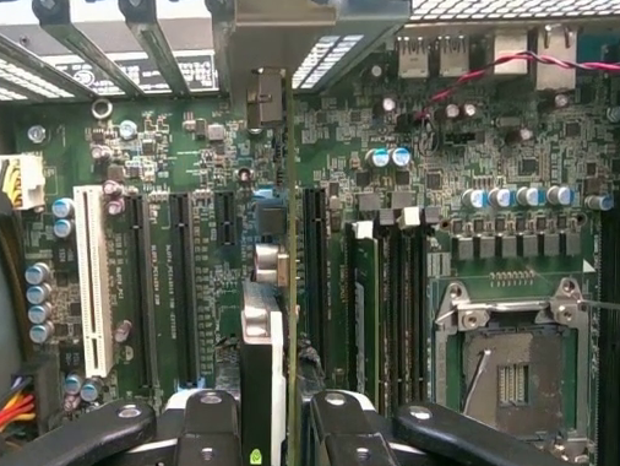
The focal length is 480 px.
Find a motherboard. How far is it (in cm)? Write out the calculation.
Location: (450, 216)
Endpoints: (43, 209), (600, 268)
Size in the image = √((600 − 43)² + (268 − 209)²) = 560 px
Actual size ≈ 26.8 cm
Depth = focal length × actual size / size in the image = 480 × 26.8 / 560 = 23.0 cm
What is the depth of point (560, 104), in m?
0.215
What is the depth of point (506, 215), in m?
0.228
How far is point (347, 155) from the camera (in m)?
0.225
